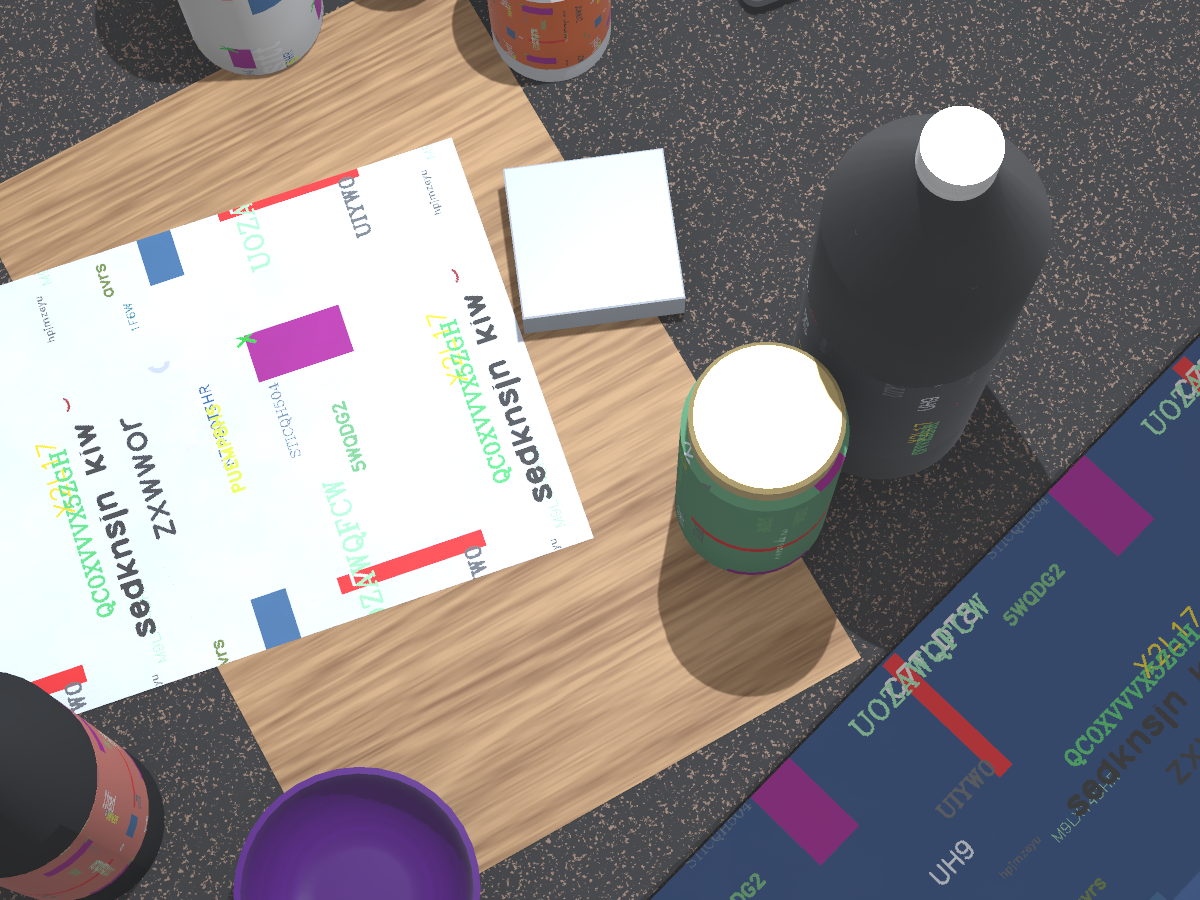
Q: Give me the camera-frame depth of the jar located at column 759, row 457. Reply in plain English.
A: Its depth is about 103.7 cm.
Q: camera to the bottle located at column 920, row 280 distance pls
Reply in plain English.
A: Its depth is about 94.9 cm.
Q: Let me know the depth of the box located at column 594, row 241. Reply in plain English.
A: It's 119.7 cm away.
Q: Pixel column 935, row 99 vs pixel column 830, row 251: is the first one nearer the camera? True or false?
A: false
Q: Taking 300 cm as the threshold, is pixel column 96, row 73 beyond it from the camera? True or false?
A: false
